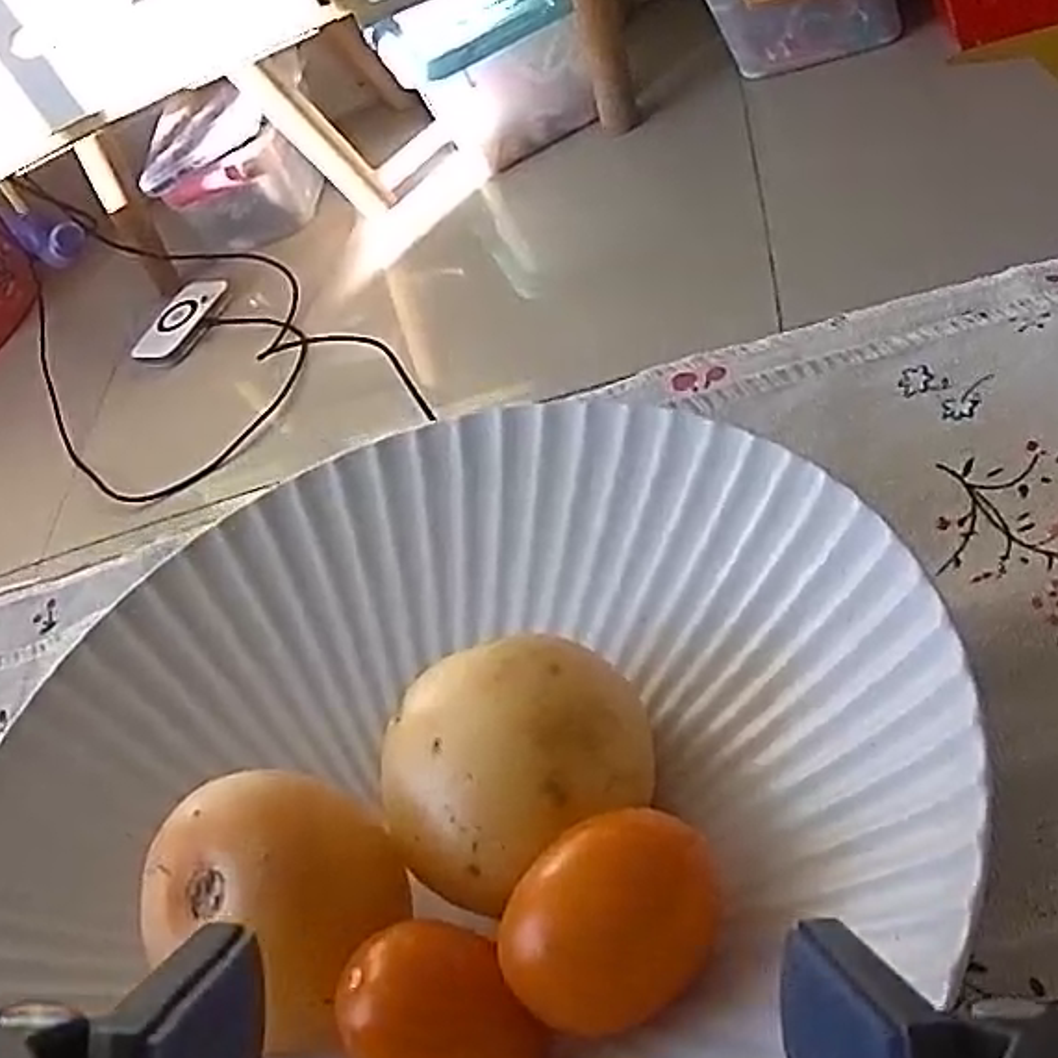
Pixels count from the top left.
**Question:** Would you be wrong to say the white ribbed plate near column 793, row 649 is in neither the centre nor the left of the picture?
**Answer:** No.

**Question:** If the camera panned left, would the yellow fruit near column 269, row 849's distance from the centre of the view grow?
**Answer:** No.

**Question:** Would pulling the yellow fruit near column 269, row 849 to the left bring it closer to the centre of the photo?
**Answer:** No.

